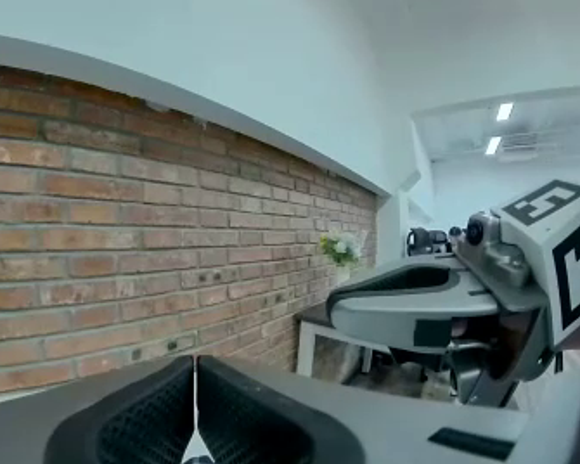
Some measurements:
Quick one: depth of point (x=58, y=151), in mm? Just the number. 393
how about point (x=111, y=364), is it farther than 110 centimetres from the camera No
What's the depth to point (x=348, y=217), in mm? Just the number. 1814
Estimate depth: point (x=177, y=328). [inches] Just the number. 26.1
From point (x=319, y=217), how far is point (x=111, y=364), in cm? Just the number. 117.4
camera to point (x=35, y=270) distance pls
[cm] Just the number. 35.4
